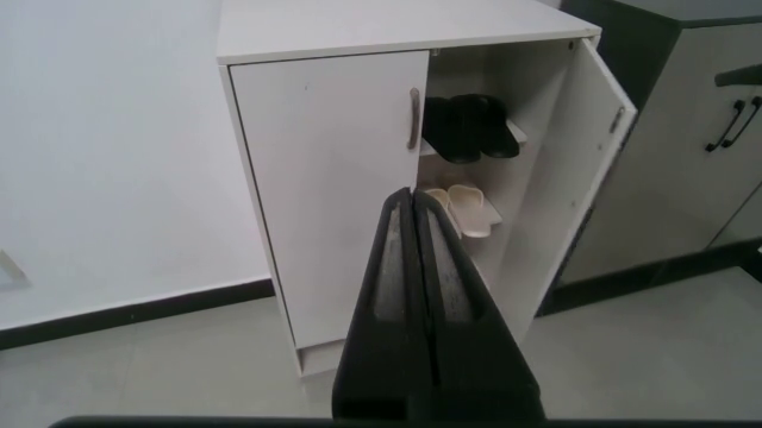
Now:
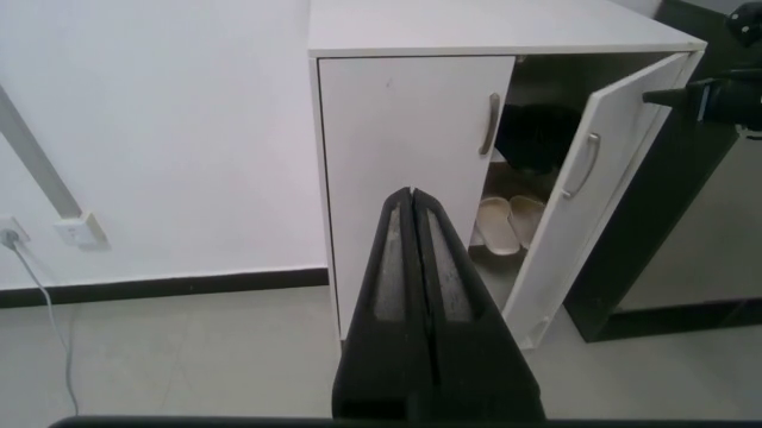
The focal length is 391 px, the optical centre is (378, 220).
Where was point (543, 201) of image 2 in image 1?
[479, 187]
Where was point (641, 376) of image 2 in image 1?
[586, 343]
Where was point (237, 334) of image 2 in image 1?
[187, 358]
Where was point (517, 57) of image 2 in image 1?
[431, 51]
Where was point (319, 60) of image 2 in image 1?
[230, 67]
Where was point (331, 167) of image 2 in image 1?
[259, 175]
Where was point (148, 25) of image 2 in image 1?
[41, 39]
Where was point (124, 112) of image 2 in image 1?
[27, 135]
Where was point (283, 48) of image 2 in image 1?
[200, 56]
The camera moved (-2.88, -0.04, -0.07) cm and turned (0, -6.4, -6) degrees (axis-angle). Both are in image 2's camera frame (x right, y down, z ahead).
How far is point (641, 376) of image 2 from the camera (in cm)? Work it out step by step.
In image 1: (586, 343)
Lens distortion: small
Corrected for the turn = (586, 343) rotated by (0, 6.4, 6) degrees = (630, 376)
Shift in x = 630 − 641 = -11 px
Pixels from centre = 630 − 378 = 252 px
Depth = (focal length × move right − pixels from centre × move ahead) ÷ shift = (391 × (-2.88) − 252 × (-0.07)) ÷ (-11) = (-1126.08 − (-17.64)) ÷ (-11) = -1108.44 ÷ (-11) = 100.8 cm
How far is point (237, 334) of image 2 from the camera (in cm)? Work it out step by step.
In image 1: (187, 358)
Lens distortion: small
Corrected for the turn = (187, 358) rotated by (0, 6.4, 6) degrees = (226, 334)
Shift in x = 226 − 237 = -11 px
Pixels from centre = 226 − 378 = -152 px
Depth = (focal length × move right − pixels from centre × move ahead) ÷ shift = (391 × (-2.88) − (-152) × (-0.07)) ÷ (-11) = (-1126.08 − 10.64) ÷ (-11) = -1136.72 ÷ (-11) = 103.3 cm
